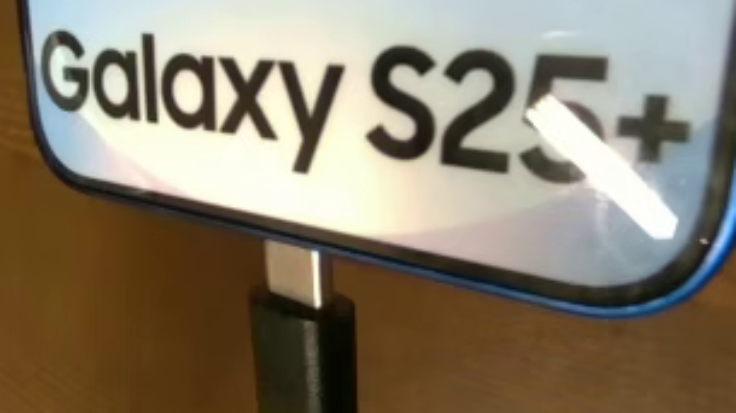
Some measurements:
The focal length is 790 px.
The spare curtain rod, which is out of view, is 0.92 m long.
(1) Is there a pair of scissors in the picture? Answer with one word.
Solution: No
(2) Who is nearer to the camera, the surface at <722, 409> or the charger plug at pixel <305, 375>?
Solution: the charger plug at pixel <305, 375>
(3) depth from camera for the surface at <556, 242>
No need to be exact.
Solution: 7cm
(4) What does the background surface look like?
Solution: It is a brown surface that looks like wood.
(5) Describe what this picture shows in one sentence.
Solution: The lower part of a blue-edged phone shows the words "Galaxy S25+" on its screen, with a black cable connector plugged into its bottom edge.
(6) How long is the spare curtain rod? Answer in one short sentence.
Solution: The spare curtain rod is 0.92 m long.
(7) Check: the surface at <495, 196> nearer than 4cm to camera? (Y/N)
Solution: N
